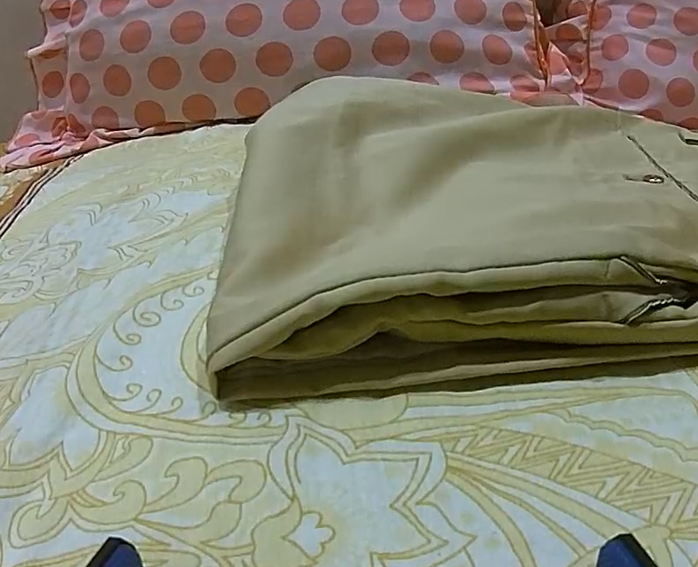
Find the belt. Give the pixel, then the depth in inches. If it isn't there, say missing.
missing
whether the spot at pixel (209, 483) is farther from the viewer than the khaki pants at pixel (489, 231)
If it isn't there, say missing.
no
